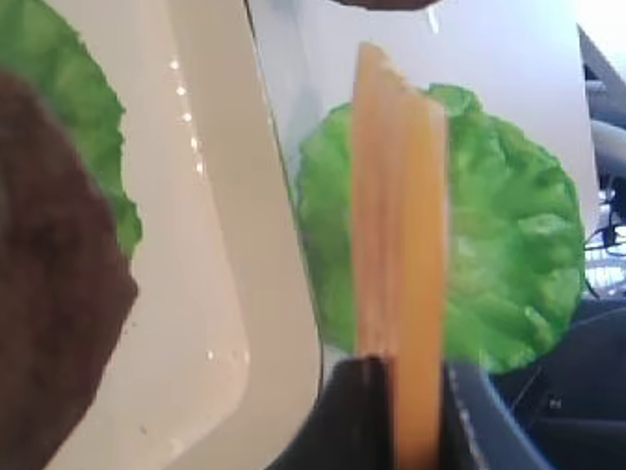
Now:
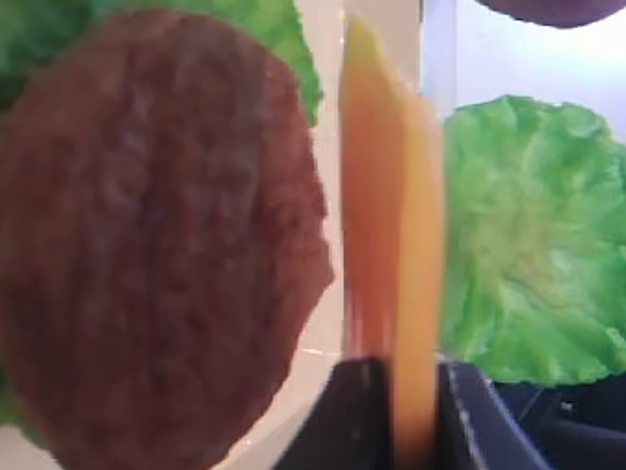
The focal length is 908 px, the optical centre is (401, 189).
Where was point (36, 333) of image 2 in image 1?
out of view
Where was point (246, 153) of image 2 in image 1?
out of view
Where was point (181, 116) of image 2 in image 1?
out of view
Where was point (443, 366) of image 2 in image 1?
on the gripper
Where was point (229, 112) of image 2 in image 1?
out of view
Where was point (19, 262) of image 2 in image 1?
out of view
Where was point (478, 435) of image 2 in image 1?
on the gripper
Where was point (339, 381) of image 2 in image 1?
on the gripper
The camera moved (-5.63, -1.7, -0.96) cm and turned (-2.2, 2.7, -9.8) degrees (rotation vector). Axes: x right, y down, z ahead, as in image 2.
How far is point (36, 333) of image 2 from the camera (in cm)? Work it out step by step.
Same point in image 1: out of view, so can't triangulate
Estimated depth ≈ 14.3 cm
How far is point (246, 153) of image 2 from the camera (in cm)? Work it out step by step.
Same point in image 1: out of view, so can't triangulate
Estimated depth ≈ 18.3 cm
